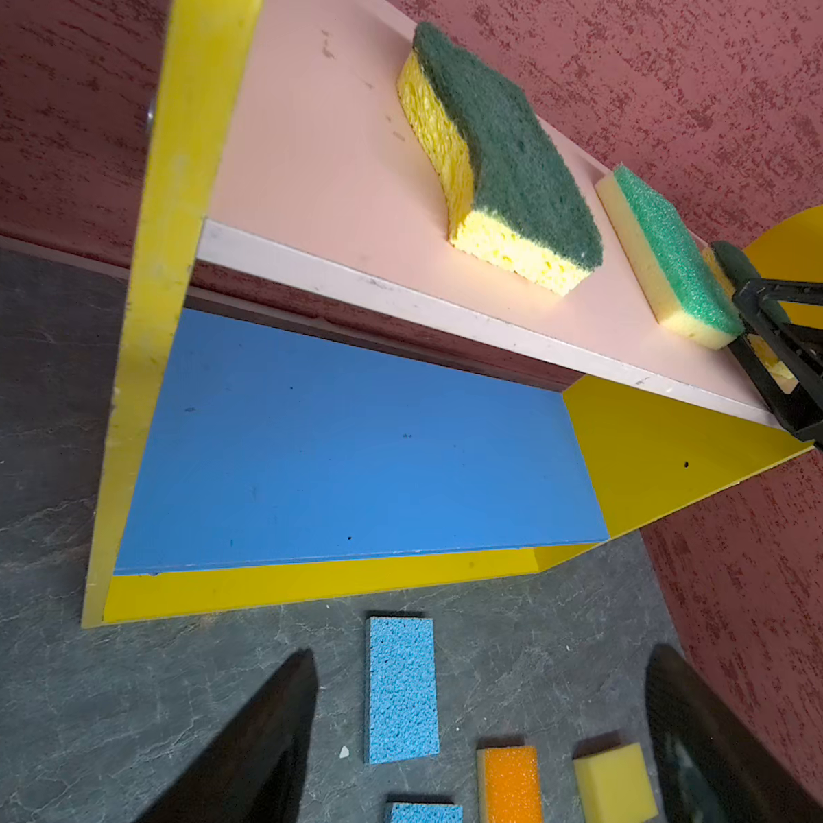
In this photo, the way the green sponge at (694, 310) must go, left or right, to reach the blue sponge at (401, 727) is left.
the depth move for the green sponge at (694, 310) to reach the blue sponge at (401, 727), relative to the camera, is farther
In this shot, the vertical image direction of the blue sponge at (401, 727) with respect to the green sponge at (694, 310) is down.
